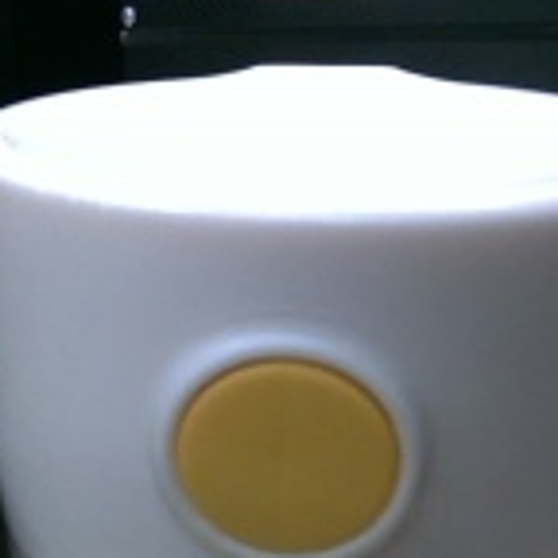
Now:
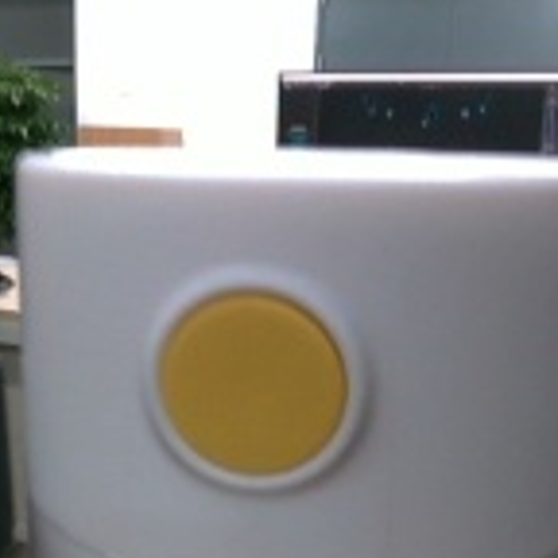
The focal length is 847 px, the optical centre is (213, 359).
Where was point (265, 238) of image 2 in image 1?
moved
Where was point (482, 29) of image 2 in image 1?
out of view
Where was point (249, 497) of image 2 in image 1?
moved
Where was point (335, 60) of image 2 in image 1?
out of view
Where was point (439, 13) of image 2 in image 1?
out of view
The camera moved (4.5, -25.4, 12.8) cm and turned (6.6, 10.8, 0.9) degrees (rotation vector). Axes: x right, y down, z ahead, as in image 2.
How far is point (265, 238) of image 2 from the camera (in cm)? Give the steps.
Match in image 1: it moved, so can't triangulate
Depth by eye ≈ 5.7 cm
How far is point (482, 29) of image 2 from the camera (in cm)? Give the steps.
Match in image 1: out of view, so can't triangulate
Depth by eye ≈ 290.6 cm
